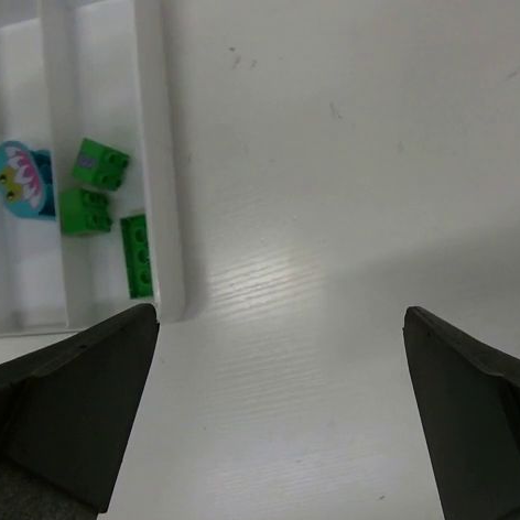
How far past the fingertips, in the pointing direction, is the green bricks at <86, 209> (metres)? Round it.
About 0.15 meters
Figure out whether the green bricks at <86, 209> lies left or right of the hand.
Left
